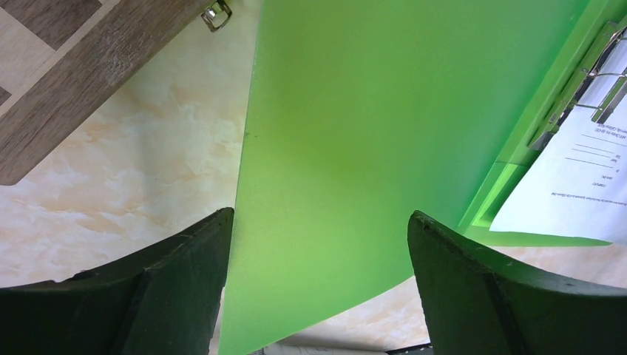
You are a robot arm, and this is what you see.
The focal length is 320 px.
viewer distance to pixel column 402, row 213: 26.4 cm.
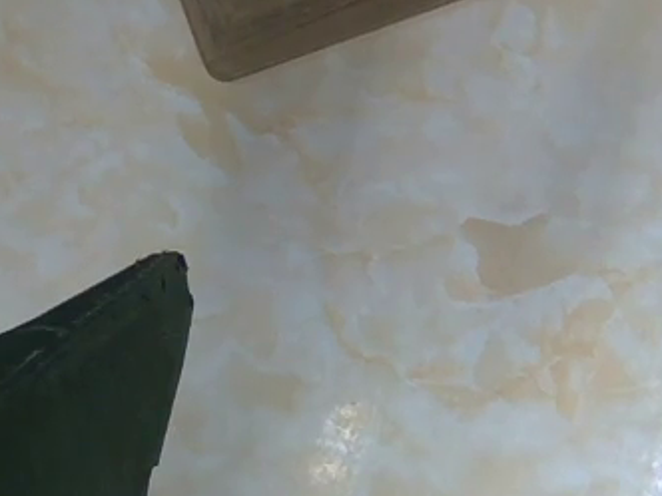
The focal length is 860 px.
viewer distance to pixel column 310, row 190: 30.5 cm.
